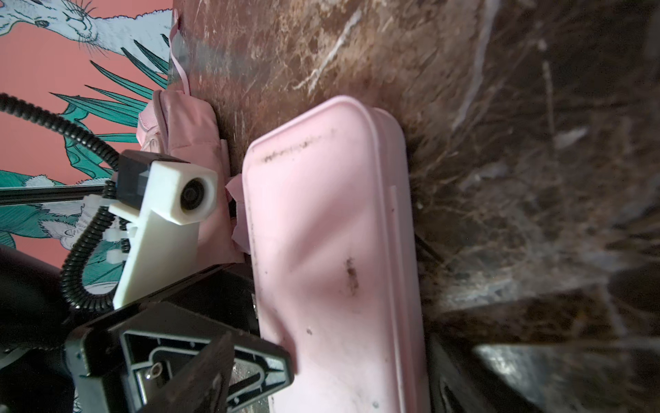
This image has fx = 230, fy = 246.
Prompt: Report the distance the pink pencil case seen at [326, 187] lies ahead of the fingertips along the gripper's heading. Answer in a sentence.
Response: The axial distance from the jaws to the pink pencil case is 20mm.

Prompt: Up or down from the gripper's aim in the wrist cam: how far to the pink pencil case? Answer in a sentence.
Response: In the wrist camera image, the vertical offset of the pink pencil case from the gripper's pointing line is 57mm up.

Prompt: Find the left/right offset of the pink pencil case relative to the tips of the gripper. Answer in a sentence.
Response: The lateral offset of the pink pencil case from the gripper fingertips is 1mm to the right.

